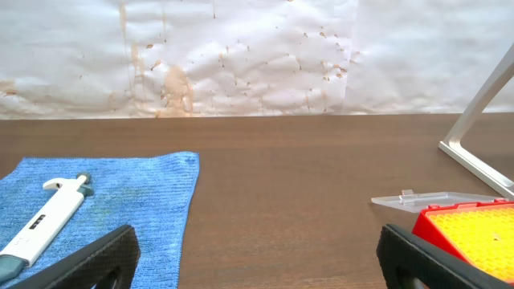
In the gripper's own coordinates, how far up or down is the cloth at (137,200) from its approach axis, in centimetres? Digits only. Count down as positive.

+15

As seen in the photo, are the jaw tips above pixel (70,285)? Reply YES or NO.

YES

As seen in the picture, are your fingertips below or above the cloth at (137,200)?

below

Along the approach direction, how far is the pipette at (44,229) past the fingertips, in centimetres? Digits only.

13

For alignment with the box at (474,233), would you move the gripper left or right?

right

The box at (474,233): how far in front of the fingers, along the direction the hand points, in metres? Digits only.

0.13

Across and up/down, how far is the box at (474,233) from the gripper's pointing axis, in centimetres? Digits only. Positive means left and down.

[-21, +11]

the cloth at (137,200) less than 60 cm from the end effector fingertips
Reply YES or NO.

YES

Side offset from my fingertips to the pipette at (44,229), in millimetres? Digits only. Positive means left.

+242

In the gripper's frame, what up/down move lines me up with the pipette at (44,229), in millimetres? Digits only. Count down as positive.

+140

